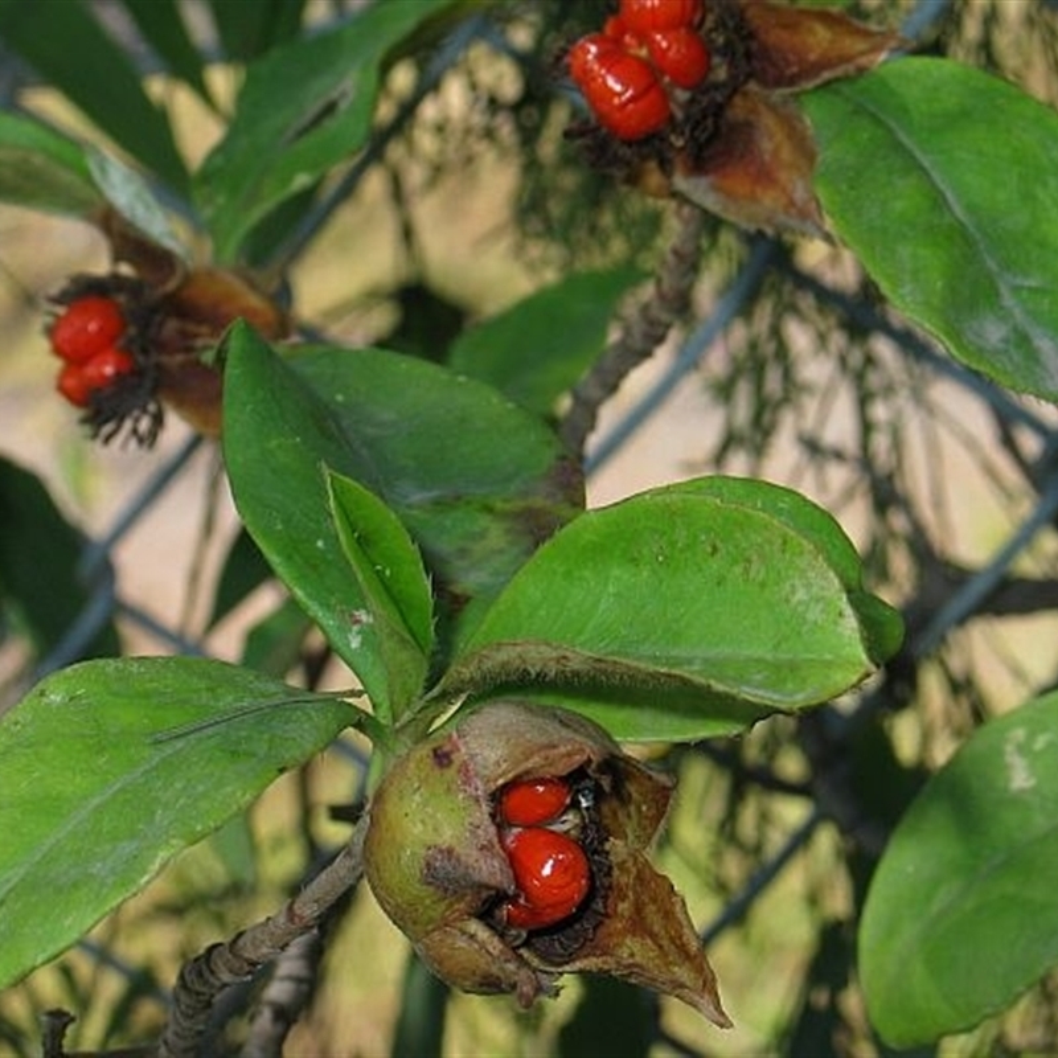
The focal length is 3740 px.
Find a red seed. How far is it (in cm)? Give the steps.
Position in the image: (618, 87)
Edge pixels: (578, 41), (656, 131)
Span in pixels = √((656 − 578)² + (131 − 41)²) = 119 px
Real span ≈ 1.3 cm
Distance from the camera = focal length × real span ÷ span in pixels = 3740 × 1.3 ÷ 119 = 40.9 cm
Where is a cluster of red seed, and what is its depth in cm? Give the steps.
Position in the image: (542, 852)
Edge pixels: (537, 779), (548, 927)
Span in pixels = √((548 − 537)² + (927 − 779)²) = 148 px
Real span ≈ 1.3 cm
Distance from the camera = focal length × real span ÷ span in pixels = 3740 × 1.3 ÷ 148 = 32.9 cm
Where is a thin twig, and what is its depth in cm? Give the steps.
Position in the image: (638, 329)
Edge pixels: (566, 446), (704, 216)
Span in pixels = √((704 − 566)² + (446 − 216)²) = 268 px
Real span ≈ 3.3 cm
Distance from the camera = focal length × real span ÷ span in pixels = 3740 × 3.3 ÷ 268 = 46.1 cm
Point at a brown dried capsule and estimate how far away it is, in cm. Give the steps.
Position in the image: (479, 878)
Edge pixels: (389, 773), (728, 1018)
Span in pixels = √((728 − 389)² + (1018 − 773)²) = 418 px
Real span ≈ 3.6 cm
Distance from the camera = focal length × real span ÷ span in pixels = 3740 × 3.6 ÷ 418 = 32.2 cm
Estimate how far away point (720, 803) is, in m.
0.61
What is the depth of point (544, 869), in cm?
32.7
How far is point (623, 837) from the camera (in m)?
0.34
